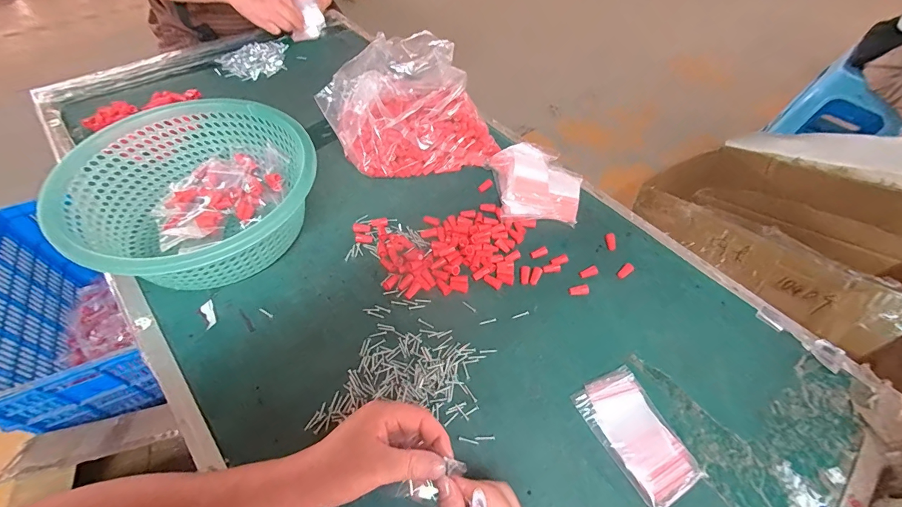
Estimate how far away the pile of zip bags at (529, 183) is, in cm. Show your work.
Edge pixels: (495, 180), (582, 180)
Real span ≈ 13.2 cm
Span in pixels = 582 − 495 = 87 px
Focal length ≈ 390 px
Distance from the camera = focal length × real span ÷ span in pixels = 390 × 13.2 ÷ 87 = 59.2 cm
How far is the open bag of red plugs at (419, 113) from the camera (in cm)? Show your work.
Edge pixels: (377, 36), (439, 174)
Real span ≈ 24.3 cm
Span in pixels = √((439 − 377)² + (174 − 36)²) = 151 px
Distance from the camera = focal length × real span ÷ span in pixels = 390 × 24.3 ÷ 151 = 62.8 cm
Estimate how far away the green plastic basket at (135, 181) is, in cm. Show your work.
Edge pixels: (39, 193), (309, 193)
Real span ≈ 33.7 cm
Span in pixels = 309 − 39 = 270 px
Distance from the camera = focal length × real span ÷ span in pixels = 390 × 33.7 ÷ 270 = 48.7 cm
